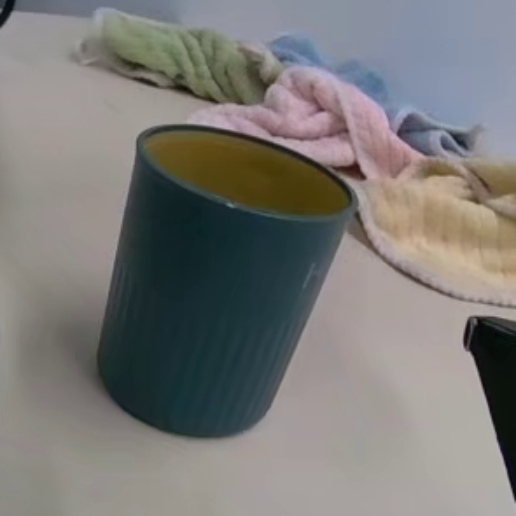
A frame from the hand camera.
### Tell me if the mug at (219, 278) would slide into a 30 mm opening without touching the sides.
no

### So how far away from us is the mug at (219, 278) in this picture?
about 22.8 cm

